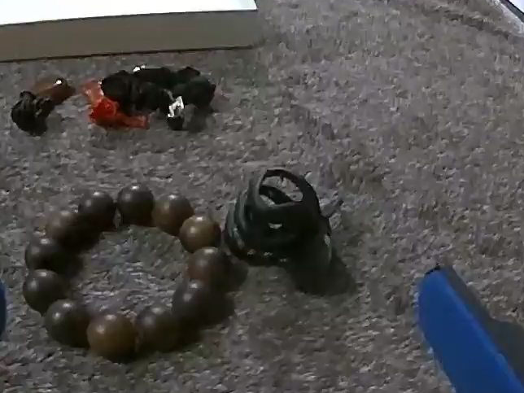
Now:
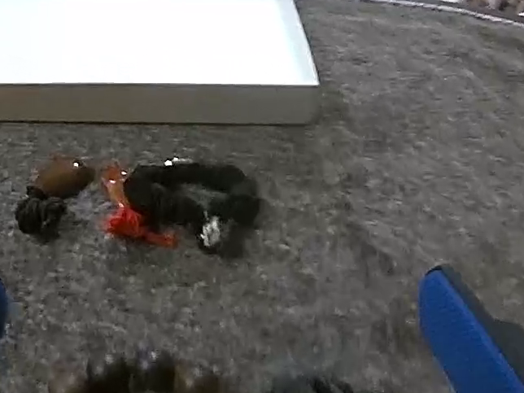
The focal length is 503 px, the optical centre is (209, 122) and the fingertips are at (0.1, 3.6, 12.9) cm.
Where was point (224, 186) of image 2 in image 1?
[184, 80]
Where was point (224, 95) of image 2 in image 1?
[180, 21]
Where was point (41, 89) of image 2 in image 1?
[27, 27]
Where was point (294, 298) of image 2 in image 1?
[251, 155]
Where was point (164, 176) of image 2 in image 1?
[134, 76]
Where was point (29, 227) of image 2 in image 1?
[23, 120]
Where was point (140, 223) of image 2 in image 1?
[116, 109]
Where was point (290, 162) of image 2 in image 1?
[239, 70]
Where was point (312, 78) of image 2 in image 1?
[251, 6]
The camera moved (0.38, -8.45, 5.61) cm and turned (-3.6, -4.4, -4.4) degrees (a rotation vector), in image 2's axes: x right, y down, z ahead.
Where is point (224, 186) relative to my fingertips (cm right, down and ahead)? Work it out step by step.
Match in image 1: (184, 80)
Lens distortion: small
Without the rotation = (184, 80) rotated by (3.6, 4.4, 4.4) degrees = (227, 48)
Disparity in y = 48 − 186 = -138 px
Pixels from centre = 48 − 122 = -74 px
Depth = (focal length × move down − pixels from centre × move ahead) ÷ disparity = (503 × (-8.45) − (-74) × 5.61) ÷ (-138) = (-4250.35 − (-415.14)) ÷ (-138) = -3835.21 ÷ (-138) = 27.8 cm
Right of the camera = (x − centre x) × depth ÷ focal length = (224 − 209) × 27.8 ÷ 503 = 0.8 cm
Down from the camera = (y − centre y) × depth ÷ focal length = (186 − 122) × 27.8 ÷ 503 = 3.5 cm
Offset = (right, down, depth) − fingertips = (0.8, 3.5, 27.8) − (0.1, 3.6, 12.9) = (0.7, -0.1, 14.9) cm
Would the fingertips close on that exact spot? no
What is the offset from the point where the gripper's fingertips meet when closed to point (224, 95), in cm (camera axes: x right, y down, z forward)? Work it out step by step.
Match in image 1: (180, 21)
Lens distortion: small
Without the rotation = (180, 21) rotated by (3.6, 4.4, 4.4) degrees = (228, -13)
Disparity in y = -13 − 95 = -108 px
Pixels from centre = -13 − 122 = -135 px
Depth = (focal length × move down − pixels from centre × move ahead) ÷ disparity = (503 × (-8.45) − (-135) × 5.61) ÷ (-108) = (-4250.35 − (-757.35)) ÷ (-108) = -3493 ÷ (-108) = 32.3 cm
Right of the camera = (x − centre x) × depth ÷ focal length = (224 − 209) × 32.3 ÷ 503 = 1.0 cm
Down from the camera = (y − centre y) × depth ÷ focal length = (95 − 122) × 32.3 ÷ 503 = -1.7 cm
Offset = (right, down, depth) − fingertips = (1.0, -1.7, 32.3) − (0.1, 3.6, 12.9) = (0.9, -5.3, 19.4) cm
Would the fingertips close on that exact spot? no
